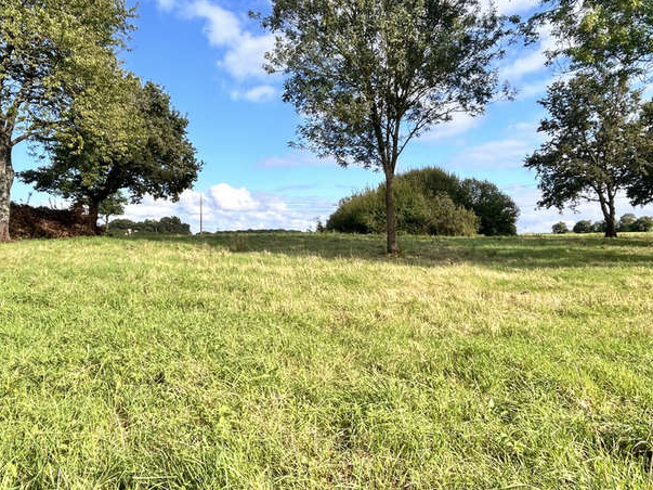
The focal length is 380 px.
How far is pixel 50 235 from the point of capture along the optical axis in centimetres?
1902

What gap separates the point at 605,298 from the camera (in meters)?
6.53

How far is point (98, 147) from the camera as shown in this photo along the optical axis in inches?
657

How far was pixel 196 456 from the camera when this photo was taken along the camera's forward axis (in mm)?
2197

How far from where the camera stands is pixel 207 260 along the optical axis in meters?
10.4

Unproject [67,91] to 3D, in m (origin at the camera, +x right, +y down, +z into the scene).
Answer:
(-10.50, -6.19, 14.52)

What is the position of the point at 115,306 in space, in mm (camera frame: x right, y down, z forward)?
(-3093, 863, 5383)

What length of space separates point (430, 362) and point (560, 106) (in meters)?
28.0

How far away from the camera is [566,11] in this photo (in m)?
11.7

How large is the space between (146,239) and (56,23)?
9.02 m

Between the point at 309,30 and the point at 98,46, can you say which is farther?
the point at 98,46

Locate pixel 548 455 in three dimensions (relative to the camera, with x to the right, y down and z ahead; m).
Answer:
(1.23, 1.18, 2.31)

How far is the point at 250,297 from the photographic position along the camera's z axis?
6.15 metres

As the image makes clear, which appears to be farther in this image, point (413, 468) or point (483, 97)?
point (483, 97)

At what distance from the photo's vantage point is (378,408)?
2838mm

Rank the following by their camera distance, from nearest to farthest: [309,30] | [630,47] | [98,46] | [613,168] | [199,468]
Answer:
[199,468] < [630,47] < [309,30] < [98,46] < [613,168]

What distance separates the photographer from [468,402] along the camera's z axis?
2937 mm

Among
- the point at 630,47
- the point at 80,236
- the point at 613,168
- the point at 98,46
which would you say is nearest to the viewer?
the point at 630,47

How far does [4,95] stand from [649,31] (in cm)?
2058

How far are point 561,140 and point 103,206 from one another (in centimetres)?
3539

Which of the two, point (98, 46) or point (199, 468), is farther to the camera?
point (98, 46)

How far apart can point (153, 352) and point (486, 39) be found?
14018 mm

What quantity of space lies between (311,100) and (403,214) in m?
15.4
